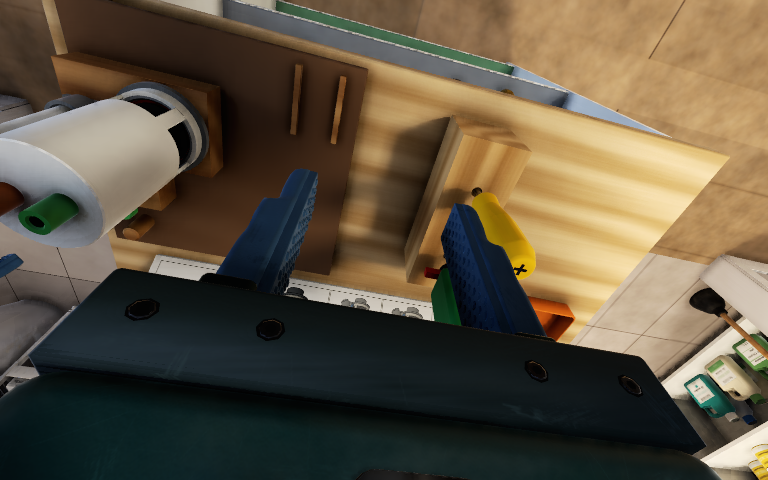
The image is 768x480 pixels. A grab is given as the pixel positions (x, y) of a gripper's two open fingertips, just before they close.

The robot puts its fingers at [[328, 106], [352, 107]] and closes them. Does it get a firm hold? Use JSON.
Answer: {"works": true}

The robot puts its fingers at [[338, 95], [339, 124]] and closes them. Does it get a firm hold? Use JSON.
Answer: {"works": false, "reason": "too_narrow"}

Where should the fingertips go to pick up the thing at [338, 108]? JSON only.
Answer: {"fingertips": [[325, 107], [352, 113]]}

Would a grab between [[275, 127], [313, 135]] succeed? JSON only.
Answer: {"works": true}

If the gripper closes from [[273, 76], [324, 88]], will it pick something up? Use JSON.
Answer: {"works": true}

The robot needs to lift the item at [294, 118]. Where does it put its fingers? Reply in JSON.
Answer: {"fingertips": [[283, 96], [311, 102]]}

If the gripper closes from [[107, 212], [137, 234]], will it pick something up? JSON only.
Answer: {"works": false, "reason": "slips"}

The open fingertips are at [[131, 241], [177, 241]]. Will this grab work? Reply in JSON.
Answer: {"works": false, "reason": "misses"}

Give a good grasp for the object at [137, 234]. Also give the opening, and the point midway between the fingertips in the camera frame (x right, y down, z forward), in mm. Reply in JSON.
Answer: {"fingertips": [[129, 211], [158, 233]], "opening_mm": 41, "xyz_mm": [-307, -22, 431]}

